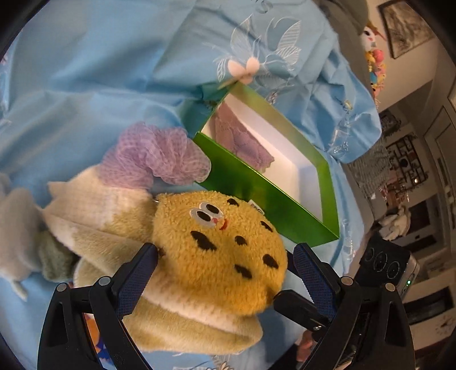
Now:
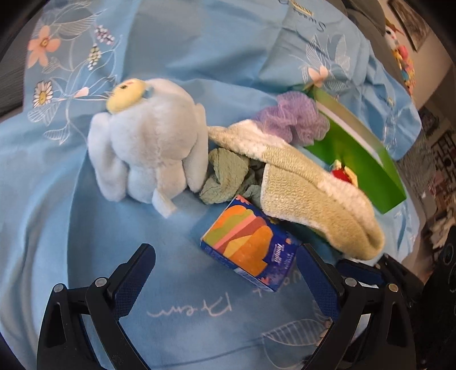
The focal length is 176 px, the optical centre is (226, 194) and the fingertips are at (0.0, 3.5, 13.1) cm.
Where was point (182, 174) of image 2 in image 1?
[21, 265]
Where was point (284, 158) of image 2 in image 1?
[92, 254]
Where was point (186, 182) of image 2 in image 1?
[27, 269]
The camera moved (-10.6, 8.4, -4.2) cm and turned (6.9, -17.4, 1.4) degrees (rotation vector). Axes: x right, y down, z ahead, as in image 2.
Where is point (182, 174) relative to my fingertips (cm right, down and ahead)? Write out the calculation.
In image 1: (21, 265)
Lens distortion: too large to triangulate
Estimated depth ≈ 13.5 cm
Right of the camera = (x − centre x) × depth ÷ focal length = (182 − 226) × 13.5 ÷ 176 = -3.4 cm
Down from the camera = (y − centre y) × depth ÷ focal length = (174 − 194) × 13.5 ÷ 176 = -1.5 cm
From the fingertips = (right, down, depth) − fingertips = (-3.4, -1.5, 13.5) − (0.0, 3.5, 13.1) = (-3.4, -5.0, 0.4) cm
Is that point where the fingertips would close? no
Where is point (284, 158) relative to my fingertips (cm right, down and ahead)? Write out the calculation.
In image 1: (92, 254)
Lens distortion: too large to triangulate
Estimated depth ≈ 14.3 cm
Right of the camera ≈ 5.0 cm
Down from the camera ≈ -3.1 cm
From the fingertips = (right, down, depth) − fingertips = (5.0, -3.1, 14.3) − (0.0, 3.5, 13.1) = (5.0, -6.6, 1.2) cm
Is that point where the fingertips would close? no
